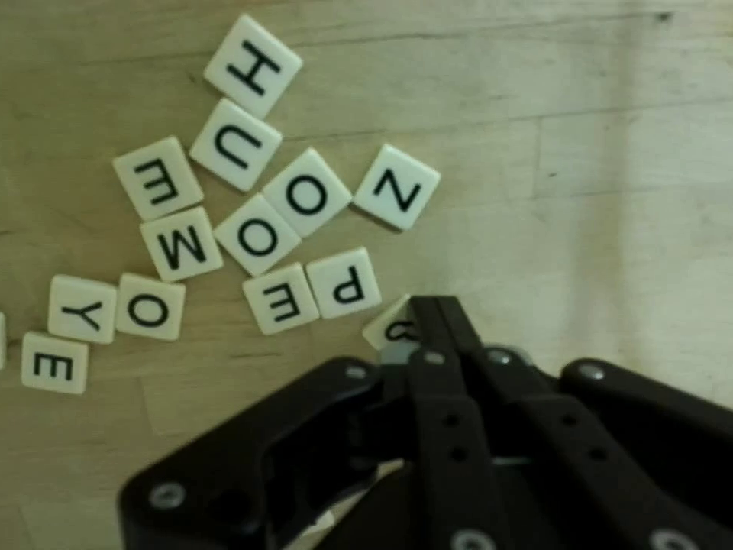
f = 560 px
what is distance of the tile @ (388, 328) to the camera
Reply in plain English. The tile @ (388, 328) sits 17.7 cm from the camera.
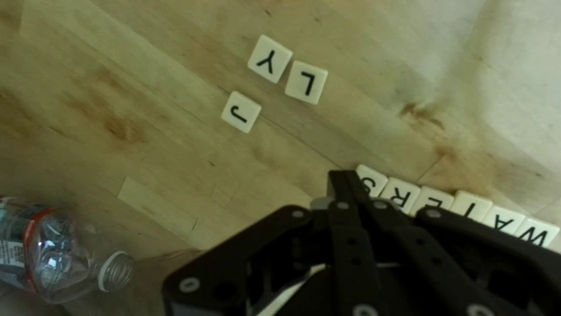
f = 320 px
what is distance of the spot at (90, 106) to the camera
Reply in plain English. The spot at (90, 106) sits 20.9 cm from the camera.
